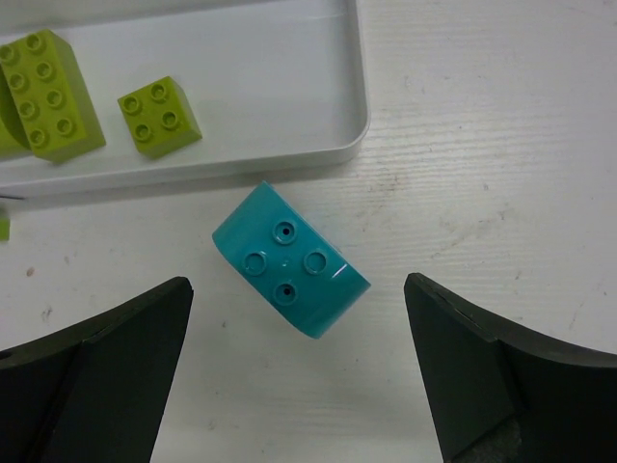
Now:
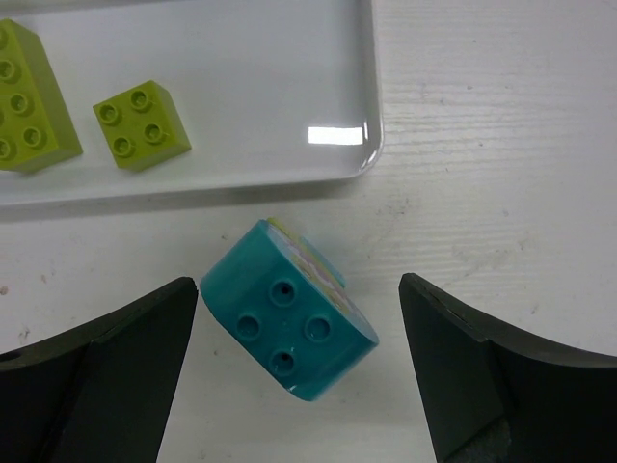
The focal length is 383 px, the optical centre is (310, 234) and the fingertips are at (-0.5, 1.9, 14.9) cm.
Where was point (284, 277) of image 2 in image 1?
[285, 218]
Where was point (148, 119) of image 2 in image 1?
[166, 108]
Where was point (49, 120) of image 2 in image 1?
[79, 112]
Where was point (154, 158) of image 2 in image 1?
[170, 145]
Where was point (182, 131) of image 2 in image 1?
[194, 121]
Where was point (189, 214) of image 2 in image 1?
[200, 196]
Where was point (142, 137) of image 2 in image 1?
[160, 123]
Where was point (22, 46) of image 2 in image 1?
[58, 52]
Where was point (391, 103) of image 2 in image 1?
[378, 93]
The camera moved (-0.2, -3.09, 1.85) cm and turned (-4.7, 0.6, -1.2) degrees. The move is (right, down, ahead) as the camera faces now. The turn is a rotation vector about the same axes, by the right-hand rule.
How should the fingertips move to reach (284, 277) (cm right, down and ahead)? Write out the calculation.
Match in image 1: (285, 218)
Lens distortion: small
Without the rotation = (285, 218) rotated by (4.7, -0.6, 1.2) degrees = (281, 186)
Parallax in y = 186 - 277 = -91 px
Pixels from centre = 186 - 234 = -48 px
Depth = (focal length * move down - pixels from centre * move ahead) / parallax = (383 * (-3.09) - (-48) * 1.85) / (-91) = (-1183.47 - (-88.8)) / (-91) = -1094.67 / (-91) = 12.0 cm
Right of the camera = (x - centre x) * depth / focal length = (284 - 310) * 12.0 / 383 = -0.8 cm
Down from the camera = (y - centre y) * depth / focal length = (277 - 234) * 12.0 / 383 = 1.3 cm
From the fingertips = (right, down, depth) - fingertips = (-0.8, 1.3, 12.0) - (-0.5, 1.9, 14.9) = (-0.3, -0.6, -2.9) cm
Would closing now pinch that exact spot? no
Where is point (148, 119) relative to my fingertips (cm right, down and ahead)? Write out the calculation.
Match in image 1: (166, 108)
Lens distortion: small
Without the rotation = (166, 108) rotated by (4.7, -0.6, 1.2) degrees = (160, 68)
Parallax in y = 68 - 119 = -51 px
Pixels from centre = 68 - 234 = -166 px
Depth = (focal length * move down - pixels from centre * move ahead) / parallax = (383 * (-3.09) - (-166) * 1.85) / (-51) = (-1183.47 - (-307.1)) / (-51) = -876.37 / (-51) = 17.2 cm
Right of the camera = (x - centre x) * depth / focal length = (148 - 310) * 17.2 / 383 = -7.3 cm
Down from the camera = (y - centre y) * depth / focal length = (119 - 234) * 17.2 / 383 = -5.2 cm
From the fingertips = (right, down, depth) - fingertips = (-7.3, -5.2, 17.2) - (-0.5, 1.9, 14.9) = (-6.8, -7.1, 2.3) cm
Would closing now pinch that exact spot? no
